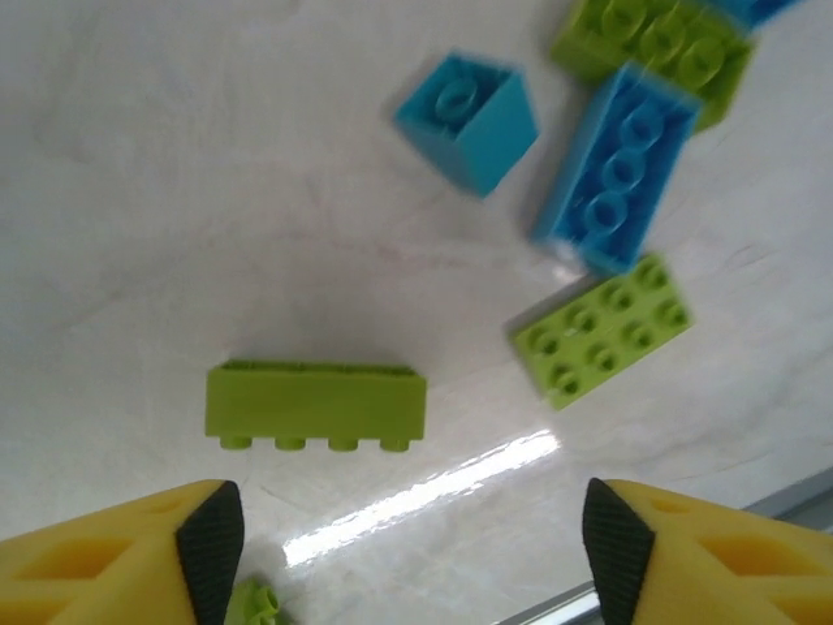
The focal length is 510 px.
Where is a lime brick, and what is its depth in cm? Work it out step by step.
Pixel: (316, 404)
Endpoints: (206, 403), (425, 408)
Apparent size = sqrt((425 - 206)^2 + (408 - 403)^2) = 219 px
Actual size: about 6.3 cm
Depth = focal length * actual size / apparent size = 510 * 6.3 / 219 = 14.7 cm
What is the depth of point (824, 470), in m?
0.210
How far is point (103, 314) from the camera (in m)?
0.168
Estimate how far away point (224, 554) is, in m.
0.086
